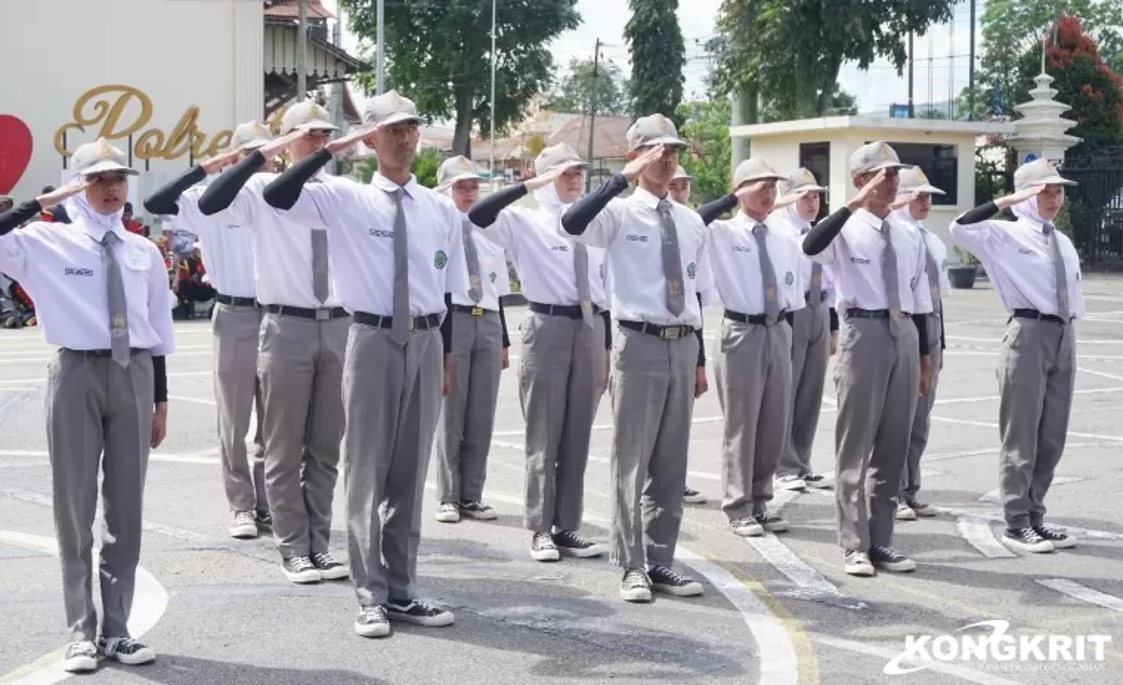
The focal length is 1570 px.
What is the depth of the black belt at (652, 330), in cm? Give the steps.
Opposite edges: (618, 325), (695, 331)
Actual span ≈ 40.7 cm
Apparent span = √((695 - 618)² + (331 - 325)²) = 77 px
Depth = focal length × actual span / apparent span = 1570 × 40.7 / 77 = 829.9 cm
